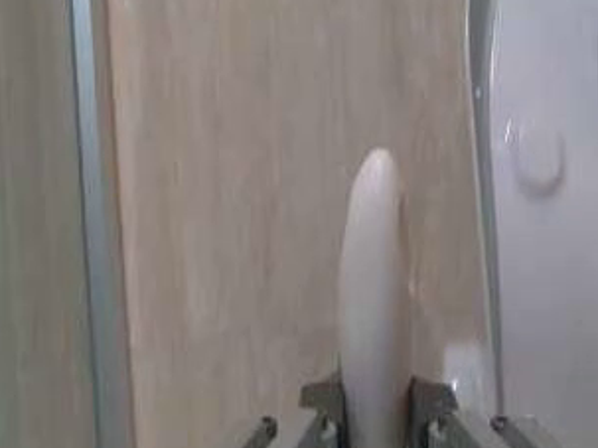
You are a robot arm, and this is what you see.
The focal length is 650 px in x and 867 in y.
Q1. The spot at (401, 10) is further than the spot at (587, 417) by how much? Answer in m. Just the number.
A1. 0.359

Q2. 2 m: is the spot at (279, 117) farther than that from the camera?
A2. No

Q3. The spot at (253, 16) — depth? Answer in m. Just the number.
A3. 0.798

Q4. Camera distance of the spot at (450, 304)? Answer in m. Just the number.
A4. 0.746

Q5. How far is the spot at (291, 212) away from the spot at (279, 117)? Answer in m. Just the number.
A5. 0.089

